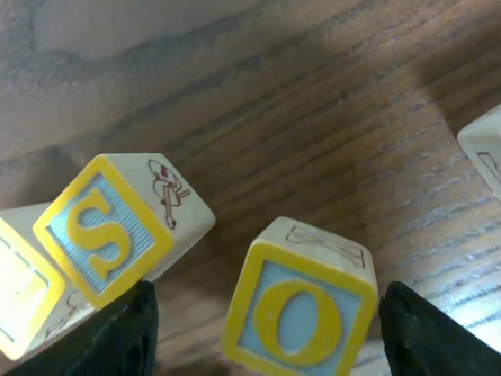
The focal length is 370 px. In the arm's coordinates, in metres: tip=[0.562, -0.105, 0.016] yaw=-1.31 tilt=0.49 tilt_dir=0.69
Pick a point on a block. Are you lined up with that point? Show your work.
Block: at (302, 309)
Going straight down, the gripper lands at: (262, 302)
Gap right in the image: about 0.012 m
Gap up in the image: about 0.004 m
Image right, in the arm's axes = (cos(yaw), sin(yaw)) = (cos(-1.31), sin(-1.31)) = (0.258, -0.966)
Image up, in the arm's axes = (-sin(yaw), cos(yaw)) = (0.966, 0.258)
Move = gap right * image right + gap up * image up = 0.012 * (0.258, -0.966) + 0.004 * (0.966, 0.258) = (0.007, -0.011) m
Goal = tip + move = (0.562, -0.105) + (0.007, -0.011) = (0.569, -0.116) m
Length of the move = sqrt(0.007^2 + (-0.011)^2) = 0.013 m
Lined up (within 0.02 m)? 0.013 < 0.02, so yes
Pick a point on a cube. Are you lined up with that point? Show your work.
Cube: at (130, 217)
Going straight down, the gripper lands at: (262, 302)
Gap right in the image: about -0.030 m
Gap up in the image: about 0.023 m
Image right, in the arm's axes = (cos(yaw), sin(yaw)) = (cos(-1.31), sin(-1.31)) = (0.258, -0.966)
Image up, in the arm's axes = (-sin(yaw), cos(yaw)) = (0.966, 0.258)
Move = gap right * image right + gap up * image up = -0.030 * (0.258, -0.966) + 0.023 * (0.966, 0.258) = (0.014, 0.035) m
Goal = tip + move = (0.562, -0.105) + (0.014, 0.035) = (0.576, -0.070) m
Length of the move = sqrt(0.014^2 + 0.035^2) = 0.038 m
Lined up (within 0.02 m)? 0.038 >= 0.02, so no
